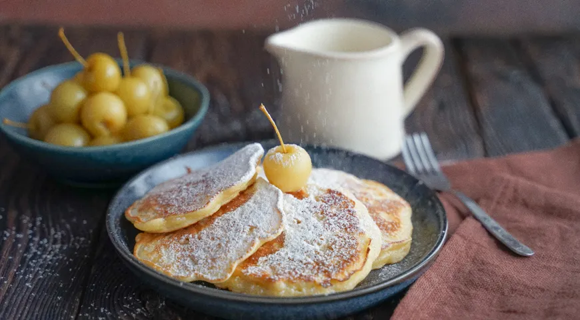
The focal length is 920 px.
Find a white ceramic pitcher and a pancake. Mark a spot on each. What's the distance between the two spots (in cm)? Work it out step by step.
White ceramic pitcher: at (351, 83), depth ≈ 65.4 cm
Pancake: at (312, 248), depth ≈ 51.7 cm
Difference across the image ≈ 10.9 cm
Depth difference = 65.4 - 51.7 = 13.7 cm
Straight-line distance = sqrt(difference across the image^2 + depth difference^2) = sqrt(10.9^2 + 13.7^2) = 17.5 cm
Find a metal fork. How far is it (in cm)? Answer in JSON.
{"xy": [440, 183], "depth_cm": 64.0}
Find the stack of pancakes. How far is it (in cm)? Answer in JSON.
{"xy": [269, 229], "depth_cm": 51.4}
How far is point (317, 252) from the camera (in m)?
0.52
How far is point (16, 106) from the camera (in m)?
0.67
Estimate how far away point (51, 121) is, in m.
0.64
